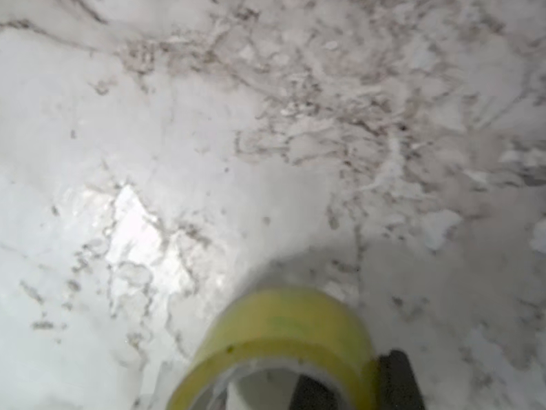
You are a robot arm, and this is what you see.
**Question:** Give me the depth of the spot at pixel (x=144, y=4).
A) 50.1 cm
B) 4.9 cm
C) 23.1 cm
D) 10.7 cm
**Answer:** D)

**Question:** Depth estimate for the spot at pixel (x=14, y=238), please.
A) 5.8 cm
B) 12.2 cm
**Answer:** B)

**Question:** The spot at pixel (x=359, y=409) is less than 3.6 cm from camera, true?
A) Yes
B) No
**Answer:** B)

